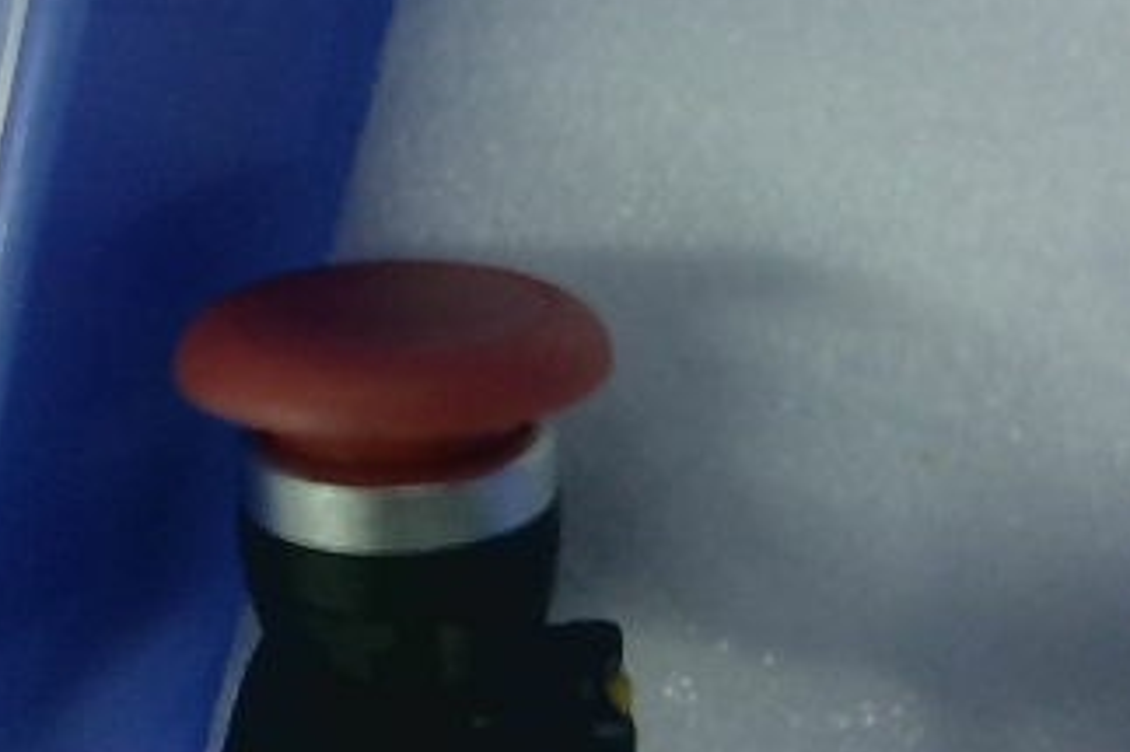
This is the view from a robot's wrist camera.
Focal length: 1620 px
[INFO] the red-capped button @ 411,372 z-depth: 13.5 cm
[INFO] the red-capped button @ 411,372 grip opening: 3.7 cm
